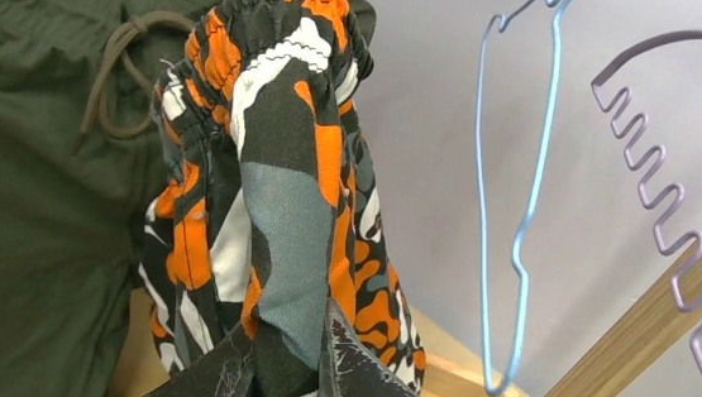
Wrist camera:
Depth to the spot at pixel (412, 266), please. [inches] Digits only.
31.7
Estimate the true distance between the spot at pixel (504, 216) and the spot at pixel (238, 349). [inches] Digits only.
25.3
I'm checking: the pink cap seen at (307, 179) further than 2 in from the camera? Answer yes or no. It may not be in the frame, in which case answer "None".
None
Can you see the cloth? Answer yes or no.
Yes.
